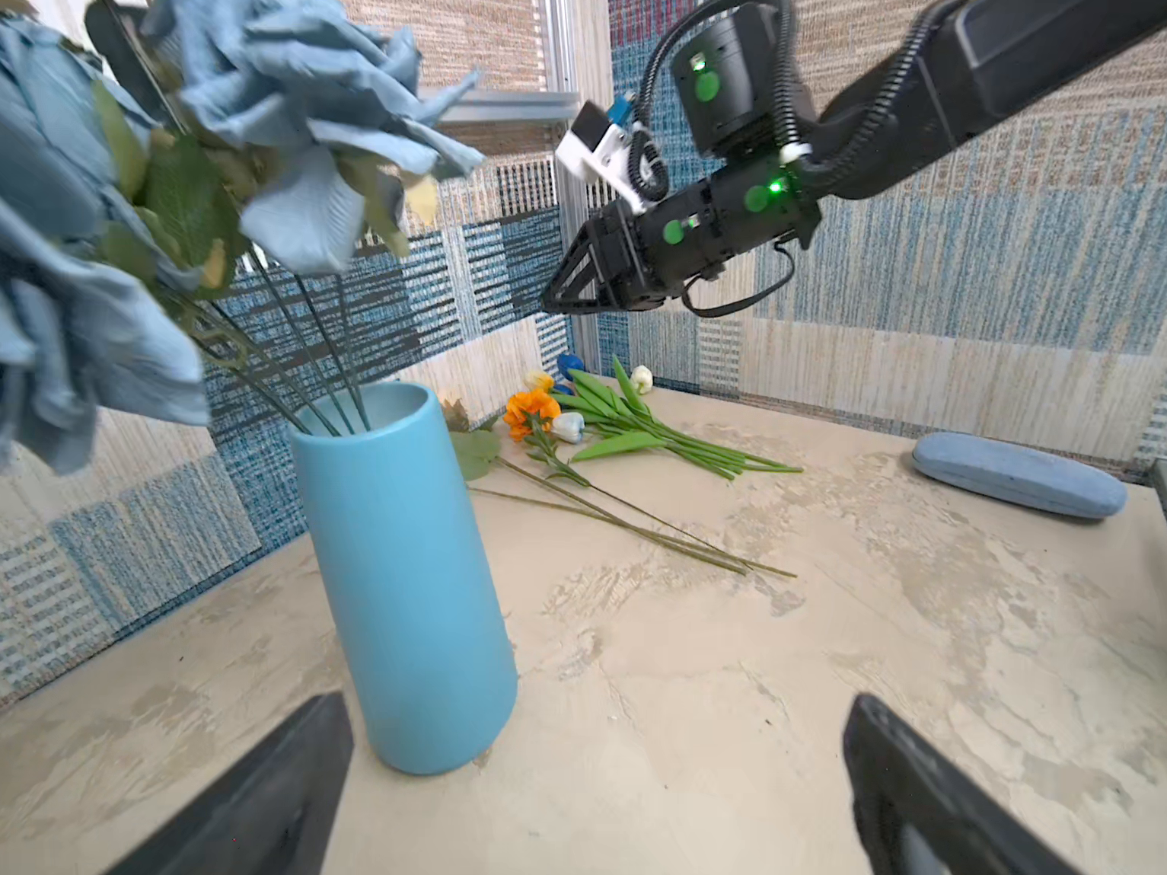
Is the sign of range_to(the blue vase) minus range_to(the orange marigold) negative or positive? negative
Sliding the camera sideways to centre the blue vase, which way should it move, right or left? left
